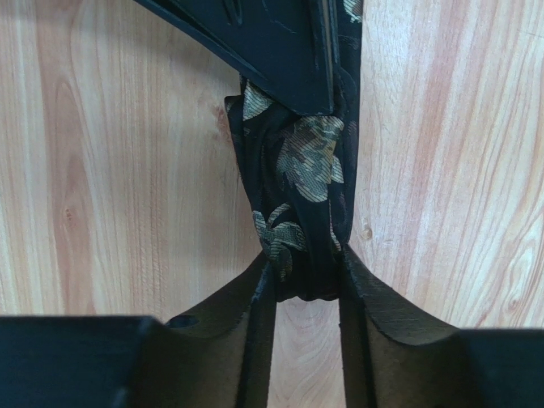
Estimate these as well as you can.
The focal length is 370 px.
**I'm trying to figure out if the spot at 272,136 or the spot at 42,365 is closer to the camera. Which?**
The spot at 42,365.

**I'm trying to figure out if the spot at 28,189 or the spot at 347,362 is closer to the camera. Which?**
The spot at 347,362.

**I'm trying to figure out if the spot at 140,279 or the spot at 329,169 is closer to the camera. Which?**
The spot at 329,169.

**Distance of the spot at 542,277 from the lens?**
15.0cm.

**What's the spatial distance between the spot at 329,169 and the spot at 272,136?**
2.1cm.

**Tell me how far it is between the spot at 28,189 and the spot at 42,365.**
14.5cm.

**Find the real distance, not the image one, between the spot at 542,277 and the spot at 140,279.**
17.5cm.

